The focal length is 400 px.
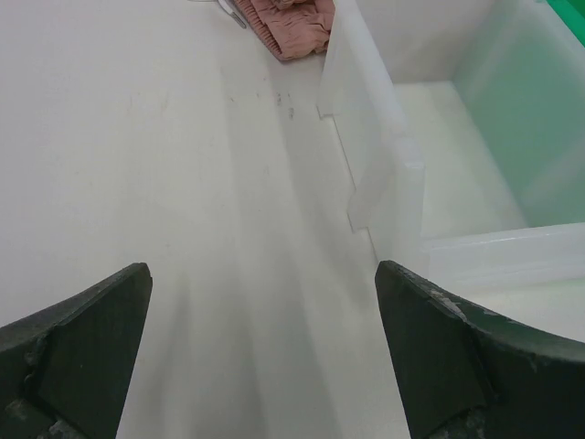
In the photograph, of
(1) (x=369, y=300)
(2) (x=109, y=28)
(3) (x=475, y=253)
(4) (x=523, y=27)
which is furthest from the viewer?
(2) (x=109, y=28)

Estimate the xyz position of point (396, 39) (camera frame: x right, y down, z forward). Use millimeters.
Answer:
(68, -119, 264)

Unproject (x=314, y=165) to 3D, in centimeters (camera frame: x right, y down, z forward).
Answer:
(1.4, -3.4, 25.5)

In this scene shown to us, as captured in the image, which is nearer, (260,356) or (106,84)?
(260,356)

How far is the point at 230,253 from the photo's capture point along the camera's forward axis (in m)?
0.219

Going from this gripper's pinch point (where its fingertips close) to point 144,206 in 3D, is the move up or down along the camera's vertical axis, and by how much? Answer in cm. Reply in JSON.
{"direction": "up", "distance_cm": 2.7}

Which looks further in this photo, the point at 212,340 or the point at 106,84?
the point at 106,84

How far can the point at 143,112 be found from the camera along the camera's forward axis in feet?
0.873

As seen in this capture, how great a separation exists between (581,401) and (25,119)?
0.310 m

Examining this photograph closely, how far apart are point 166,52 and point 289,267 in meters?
0.200

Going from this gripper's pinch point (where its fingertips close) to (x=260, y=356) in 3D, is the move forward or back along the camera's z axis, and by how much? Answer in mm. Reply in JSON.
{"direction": "forward", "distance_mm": 44}

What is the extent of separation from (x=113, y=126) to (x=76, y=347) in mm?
205

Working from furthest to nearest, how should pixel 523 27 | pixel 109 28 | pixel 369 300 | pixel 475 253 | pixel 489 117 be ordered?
pixel 109 28 > pixel 489 117 > pixel 523 27 > pixel 369 300 > pixel 475 253

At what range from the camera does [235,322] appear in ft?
0.655

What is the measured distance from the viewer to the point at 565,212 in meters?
0.225

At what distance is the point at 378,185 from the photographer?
0.190 m

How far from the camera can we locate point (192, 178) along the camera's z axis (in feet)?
0.793

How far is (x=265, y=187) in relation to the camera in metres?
0.243

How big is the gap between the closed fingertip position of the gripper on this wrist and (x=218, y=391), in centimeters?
7.4

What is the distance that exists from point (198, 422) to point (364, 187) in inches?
5.48

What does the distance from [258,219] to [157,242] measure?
0.059 metres

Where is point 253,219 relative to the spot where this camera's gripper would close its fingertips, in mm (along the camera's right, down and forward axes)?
(-12, -19, 83)

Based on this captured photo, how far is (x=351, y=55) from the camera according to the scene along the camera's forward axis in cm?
20.3

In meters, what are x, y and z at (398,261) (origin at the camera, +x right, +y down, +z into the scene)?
(0.048, 0.019, 0.181)

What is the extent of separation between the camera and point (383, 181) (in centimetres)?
18.2

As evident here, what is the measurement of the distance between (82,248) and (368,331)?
16.1 cm

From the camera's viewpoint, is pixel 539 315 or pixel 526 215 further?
pixel 526 215
